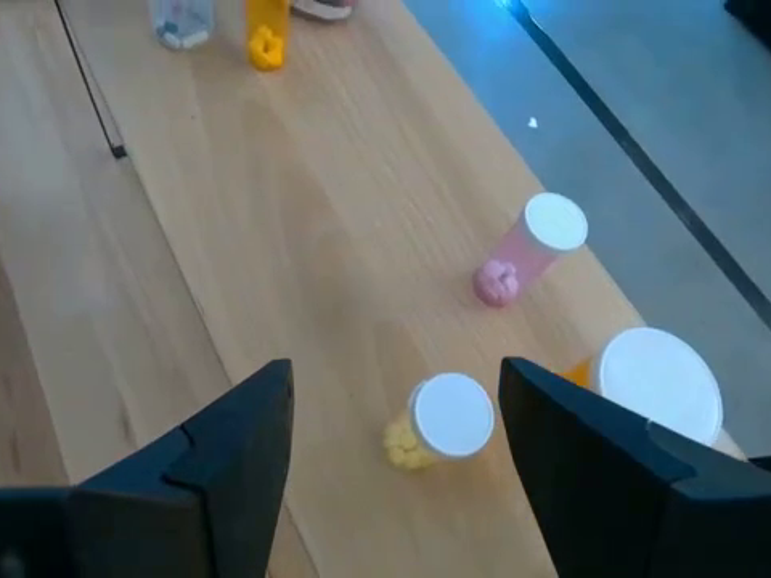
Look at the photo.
Input: What is the two-direction offset between the gripper axis and the white cap in cm? Return JSON. Use signs: + is right and up.
Output: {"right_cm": 9.2, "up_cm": -3.7}
Input: Looking at the gripper, is the pink bottle off to its left or its right? Return JSON.
Output: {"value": "right"}
Input: From the tips of the fingers, how far forward along the approach axis is the white cap in cm? Return JSON.
Output: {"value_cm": 5.8}
Input: The pink bottle — how far ahead of the fingertips along the approach axis in cm? Return JSON.
Output: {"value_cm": 11.0}
